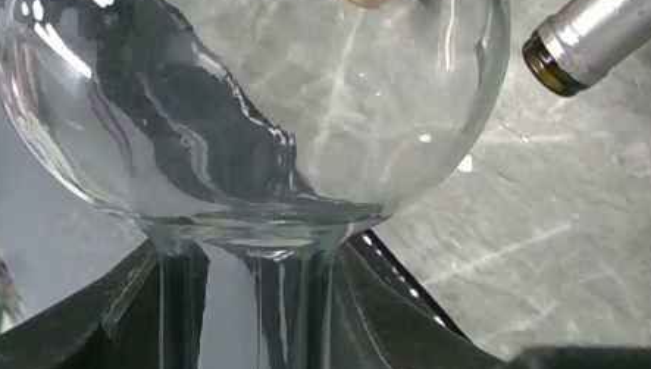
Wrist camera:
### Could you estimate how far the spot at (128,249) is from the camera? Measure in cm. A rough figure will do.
Estimated at 58 centimetres.

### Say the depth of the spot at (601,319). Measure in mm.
About 294 millimetres from the camera.

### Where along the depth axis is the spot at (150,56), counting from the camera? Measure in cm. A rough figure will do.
The camera is 8 centimetres from the spot at (150,56).

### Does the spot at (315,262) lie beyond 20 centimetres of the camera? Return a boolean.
False

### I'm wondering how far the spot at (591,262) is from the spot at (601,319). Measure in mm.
Close to 26 millimetres.

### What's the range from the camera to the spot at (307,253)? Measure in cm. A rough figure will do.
Close to 10 centimetres.

